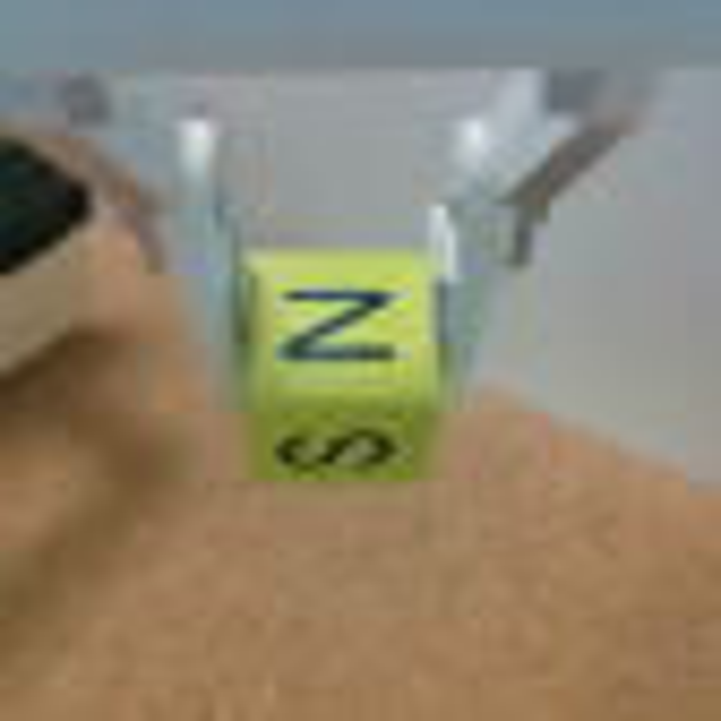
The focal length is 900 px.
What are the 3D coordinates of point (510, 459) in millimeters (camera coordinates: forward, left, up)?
(511, -80, -55)

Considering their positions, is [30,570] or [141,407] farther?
[141,407]

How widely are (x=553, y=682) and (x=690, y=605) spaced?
0.09m

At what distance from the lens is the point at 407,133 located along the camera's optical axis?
492 millimetres

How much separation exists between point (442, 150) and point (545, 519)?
0.672 ft

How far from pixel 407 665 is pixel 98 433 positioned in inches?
8.40

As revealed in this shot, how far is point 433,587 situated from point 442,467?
7.9 cm

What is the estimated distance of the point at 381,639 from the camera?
41.8cm

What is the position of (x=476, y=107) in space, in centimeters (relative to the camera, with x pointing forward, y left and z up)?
(45.9, -5.4, 12.9)

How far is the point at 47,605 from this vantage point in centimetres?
41.8

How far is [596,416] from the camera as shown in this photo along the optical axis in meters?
0.52

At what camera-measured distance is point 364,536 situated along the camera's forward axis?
461mm

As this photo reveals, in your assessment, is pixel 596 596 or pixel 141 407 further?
pixel 141 407

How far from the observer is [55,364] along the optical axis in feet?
1.77

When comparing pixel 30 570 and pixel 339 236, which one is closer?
pixel 30 570

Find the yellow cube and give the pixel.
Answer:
[339,373]

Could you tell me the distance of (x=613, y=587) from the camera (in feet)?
1.48

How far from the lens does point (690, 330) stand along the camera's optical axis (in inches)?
17.99
